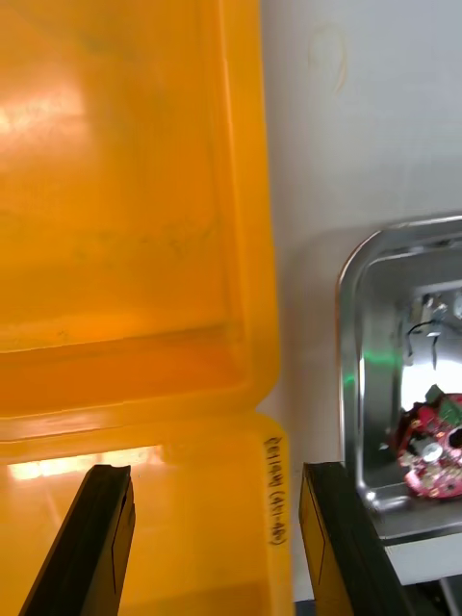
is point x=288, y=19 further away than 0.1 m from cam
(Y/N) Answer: Y
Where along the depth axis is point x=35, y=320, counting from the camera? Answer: 24 cm
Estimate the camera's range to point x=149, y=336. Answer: 25 cm
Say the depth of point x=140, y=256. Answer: 23 cm
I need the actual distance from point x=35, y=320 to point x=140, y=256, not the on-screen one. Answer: 8 cm
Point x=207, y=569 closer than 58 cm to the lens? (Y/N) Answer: Y
